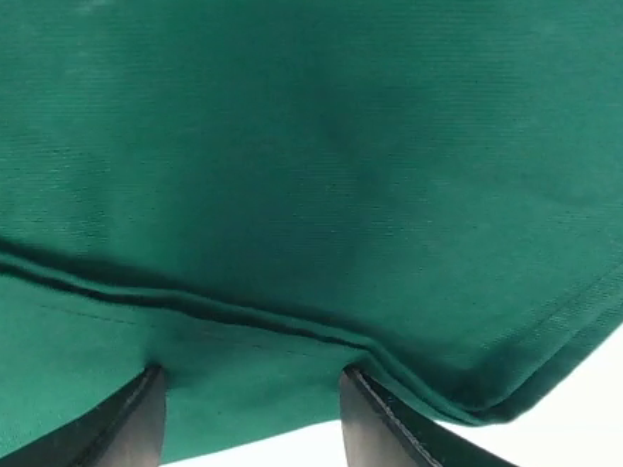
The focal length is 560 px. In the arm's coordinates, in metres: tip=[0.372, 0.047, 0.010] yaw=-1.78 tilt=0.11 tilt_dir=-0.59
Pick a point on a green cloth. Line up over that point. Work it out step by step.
Green cloth: at (254, 179)
Going straight down, the gripper lands at: (251, 368)
Error right in the image ≈ 0.001 m
Error up in the image ≈ 0.052 m
Image right, in the arm's axes = (cos(yaw), sin(yaw)) = (cos(-1.78), sin(-1.78)) = (-0.208, -0.978)
Image up, in the arm's axes = (-sin(yaw), cos(yaw)) = (0.978, -0.208)
Move = error right * image right + error up * image up = 0.001 * (-0.208, -0.978) + 0.052 * (0.978, -0.208) = (0.051, -0.012) m
New position = tip + move = (0.372, 0.047) + (0.051, -0.012) = (0.423, 0.035) m
Length of the move = sqrt(0.051^2 + (-0.012)^2) = 0.052 m
Already lined up (within 0.02 m)? 0.052 >= 0.02, so no
